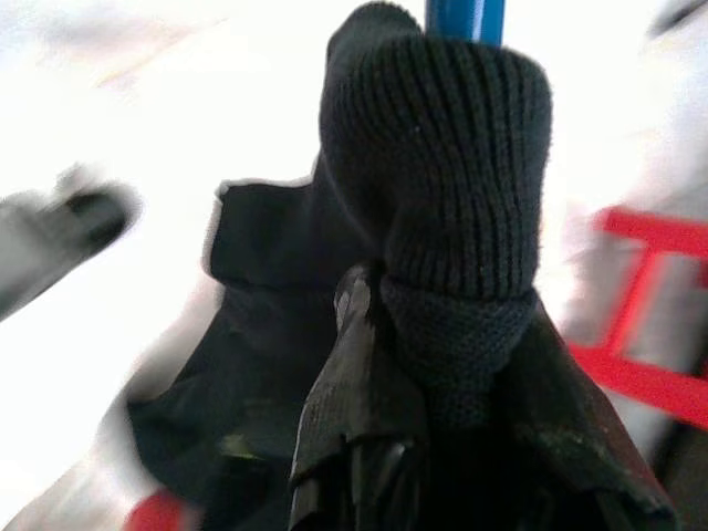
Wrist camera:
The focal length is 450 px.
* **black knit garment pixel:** (441, 166)
